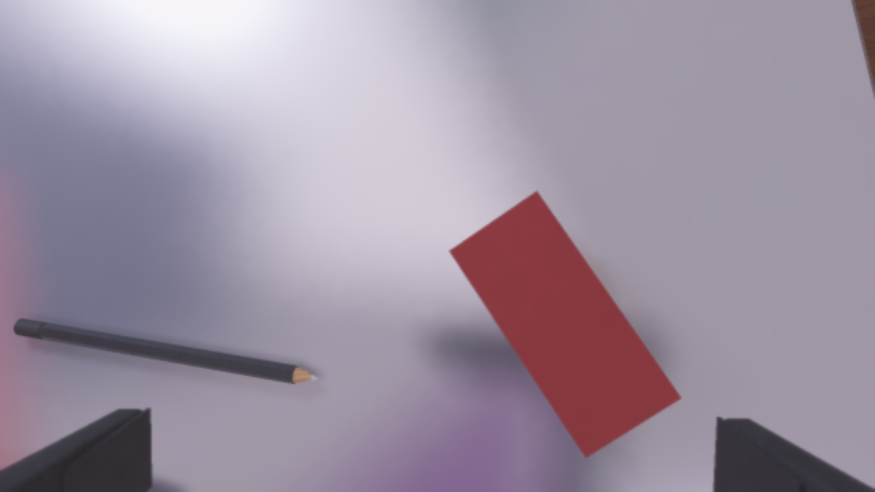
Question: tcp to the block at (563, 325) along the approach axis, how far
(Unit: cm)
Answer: 7.6 centimeters

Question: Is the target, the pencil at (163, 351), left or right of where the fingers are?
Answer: left

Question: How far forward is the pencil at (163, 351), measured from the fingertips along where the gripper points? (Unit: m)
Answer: 0.144 meters

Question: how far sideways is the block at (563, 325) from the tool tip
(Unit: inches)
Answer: right by 1.5 inches

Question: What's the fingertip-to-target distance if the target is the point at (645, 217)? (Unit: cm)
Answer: 15.2 centimeters

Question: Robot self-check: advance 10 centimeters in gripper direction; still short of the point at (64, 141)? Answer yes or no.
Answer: yes

